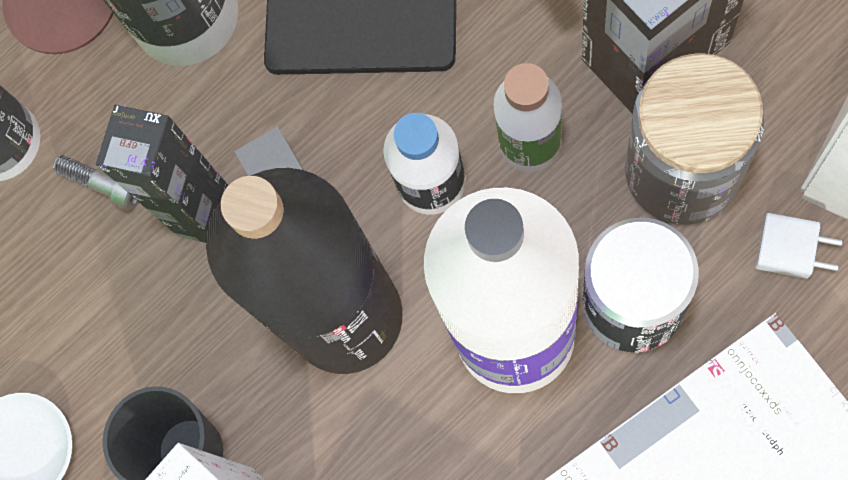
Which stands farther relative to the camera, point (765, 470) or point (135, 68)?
point (135, 68)

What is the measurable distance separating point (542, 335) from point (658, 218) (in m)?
0.248

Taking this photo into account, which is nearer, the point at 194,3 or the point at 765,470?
the point at 765,470

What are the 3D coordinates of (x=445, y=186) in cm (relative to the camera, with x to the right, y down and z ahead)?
(1.5, -3.8, 94.1)

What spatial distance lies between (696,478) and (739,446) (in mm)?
37

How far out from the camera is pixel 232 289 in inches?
29.37

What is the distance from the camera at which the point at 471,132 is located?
100.9cm

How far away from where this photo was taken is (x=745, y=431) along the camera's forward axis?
902 mm

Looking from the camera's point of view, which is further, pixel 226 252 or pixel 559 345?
pixel 559 345

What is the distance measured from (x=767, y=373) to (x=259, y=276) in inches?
15.19

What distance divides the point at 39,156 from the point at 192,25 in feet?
0.559

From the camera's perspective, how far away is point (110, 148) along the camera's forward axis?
83.3 centimetres

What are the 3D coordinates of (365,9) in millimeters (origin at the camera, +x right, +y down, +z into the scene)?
(-46, -182, 1034)

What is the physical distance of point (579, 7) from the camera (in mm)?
1025

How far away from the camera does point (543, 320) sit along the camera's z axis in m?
0.728

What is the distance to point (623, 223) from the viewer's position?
86.7 centimetres

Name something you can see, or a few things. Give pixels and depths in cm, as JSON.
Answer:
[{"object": "box", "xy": [161, 170], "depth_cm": 84.4}]

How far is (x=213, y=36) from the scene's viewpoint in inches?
40.29
